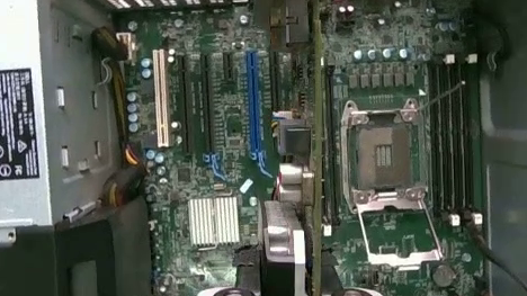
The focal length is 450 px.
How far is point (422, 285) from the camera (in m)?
0.41
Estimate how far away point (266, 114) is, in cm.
40.2
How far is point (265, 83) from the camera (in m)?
0.40
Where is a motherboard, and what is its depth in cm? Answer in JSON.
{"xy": [212, 87], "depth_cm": 40.2}
